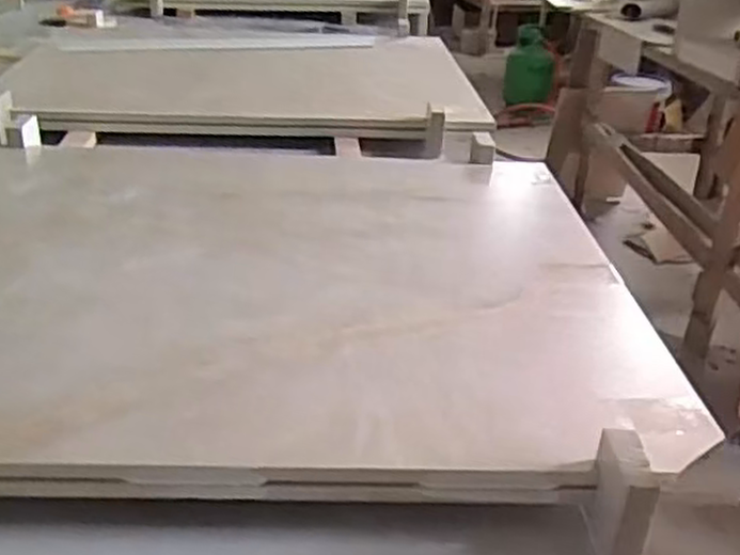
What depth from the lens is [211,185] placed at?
26.27 inches

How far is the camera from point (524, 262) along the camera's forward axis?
0.577 metres

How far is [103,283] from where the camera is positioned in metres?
0.515

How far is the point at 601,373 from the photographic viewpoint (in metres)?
0.459

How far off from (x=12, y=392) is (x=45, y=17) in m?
1.041

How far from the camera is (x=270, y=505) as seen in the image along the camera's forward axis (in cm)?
38.8

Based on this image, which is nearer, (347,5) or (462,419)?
(462,419)

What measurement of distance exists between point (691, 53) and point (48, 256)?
62.62 inches

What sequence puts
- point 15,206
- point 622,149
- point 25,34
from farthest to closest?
point 622,149, point 25,34, point 15,206

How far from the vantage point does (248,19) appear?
132.0 cm

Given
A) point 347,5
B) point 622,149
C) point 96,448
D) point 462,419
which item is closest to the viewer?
point 96,448

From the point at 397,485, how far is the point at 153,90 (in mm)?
620

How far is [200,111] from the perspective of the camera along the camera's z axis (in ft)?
2.732

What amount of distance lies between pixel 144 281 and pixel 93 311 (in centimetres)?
4.4

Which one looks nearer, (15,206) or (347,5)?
(15,206)

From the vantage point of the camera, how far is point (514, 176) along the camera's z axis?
714mm

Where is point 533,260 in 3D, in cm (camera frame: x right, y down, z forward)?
(11.6, -1.2, 58.0)

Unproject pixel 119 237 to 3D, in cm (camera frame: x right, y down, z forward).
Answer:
(-17.6, -2.8, 57.0)

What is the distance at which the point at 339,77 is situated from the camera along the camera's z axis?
100.3 cm

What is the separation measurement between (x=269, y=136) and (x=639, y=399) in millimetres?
526

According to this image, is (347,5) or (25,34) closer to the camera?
(25,34)

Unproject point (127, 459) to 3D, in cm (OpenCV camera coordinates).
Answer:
(-11.2, 8.4, 37.4)

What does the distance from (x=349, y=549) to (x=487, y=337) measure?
0.163 metres
